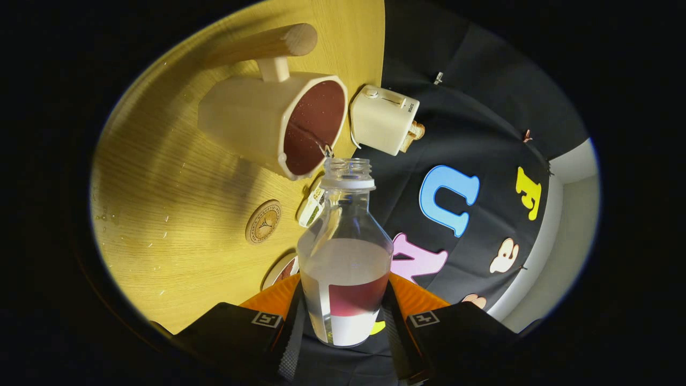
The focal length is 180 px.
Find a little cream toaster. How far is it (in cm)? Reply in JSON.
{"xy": [383, 119], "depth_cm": 36.3}
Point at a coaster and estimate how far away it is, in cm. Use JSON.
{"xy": [263, 222], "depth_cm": 26.6}
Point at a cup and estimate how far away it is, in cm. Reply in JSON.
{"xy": [278, 120], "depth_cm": 6.8}
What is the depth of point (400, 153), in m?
0.724
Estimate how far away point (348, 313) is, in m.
0.093
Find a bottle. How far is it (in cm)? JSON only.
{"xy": [345, 252], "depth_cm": 9.0}
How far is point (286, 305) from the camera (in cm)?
8.4
